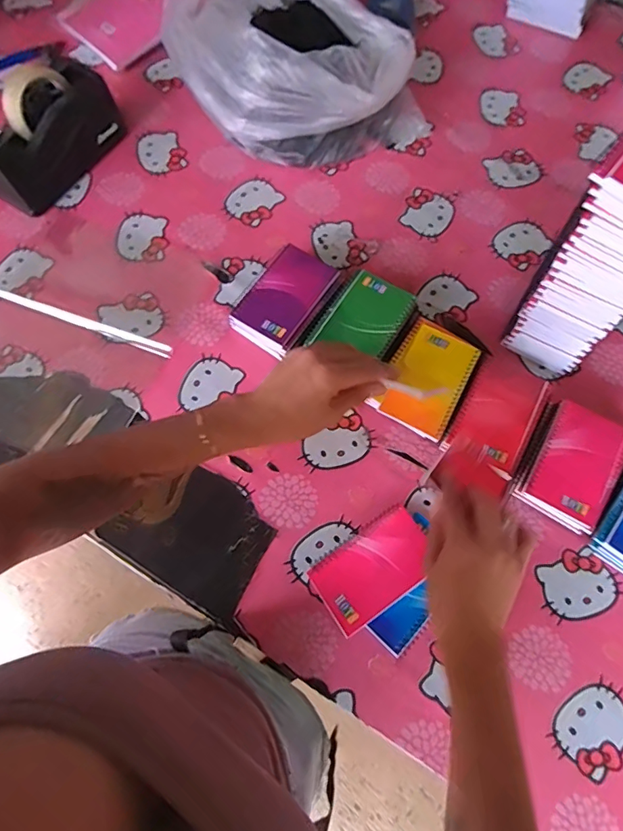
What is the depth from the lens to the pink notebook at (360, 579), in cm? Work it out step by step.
Edges: (325, 606), (424, 530)
Actual size parallel to the image plane: about 13.8 cm
Size in the image = sqrt((424 - 325)^2 + (606 - 530)^2) = 125 px
Focal length: about 480 px
Distance = focal length * actual size / size in the image = 480 * 13.8 / 125 = 53.0 cm
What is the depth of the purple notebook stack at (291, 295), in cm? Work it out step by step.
Edges: (317, 257), (251, 342)
Actual size parallel to the image plane: about 14.1 cm
Size in the image = sqrt((317 - 251)^2 + (342 - 257)^2) = 108 px
Distance = focal length * actual size / size in the image = 480 * 14.1 / 108 = 62.7 cm
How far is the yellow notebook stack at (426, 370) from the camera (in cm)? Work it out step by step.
Edges: (450, 332), (402, 425)
Actual size parallel to the image plane: about 13.0 cm
Size in the image = sqrt((450 - 402)^2 + (425 - 332)^2) = 105 px
Distance = focal length * actual size / size in the image = 480 * 13.0 / 105 = 59.4 cm
